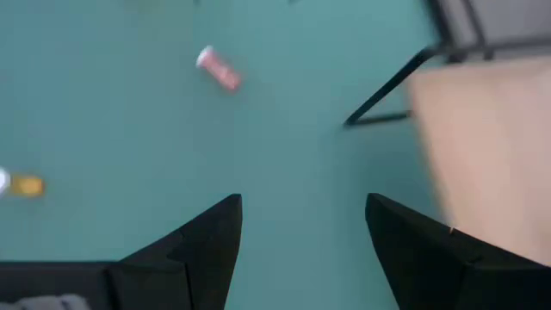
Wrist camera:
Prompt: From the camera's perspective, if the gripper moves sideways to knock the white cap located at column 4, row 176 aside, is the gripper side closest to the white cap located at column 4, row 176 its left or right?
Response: left

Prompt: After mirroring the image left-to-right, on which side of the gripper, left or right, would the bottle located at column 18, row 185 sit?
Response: right

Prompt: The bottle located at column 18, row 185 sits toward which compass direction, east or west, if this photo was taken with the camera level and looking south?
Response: east

